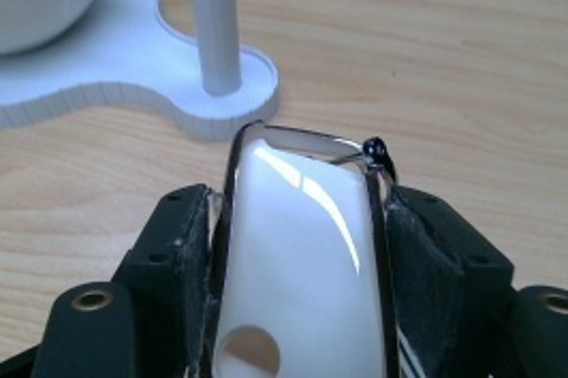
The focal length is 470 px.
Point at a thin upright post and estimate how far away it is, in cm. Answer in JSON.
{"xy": [210, 16], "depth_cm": 20.4}
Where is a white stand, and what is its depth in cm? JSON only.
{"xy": [73, 69], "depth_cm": 25.2}
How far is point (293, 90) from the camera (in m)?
0.255
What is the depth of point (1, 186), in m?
0.225
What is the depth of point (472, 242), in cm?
7.7
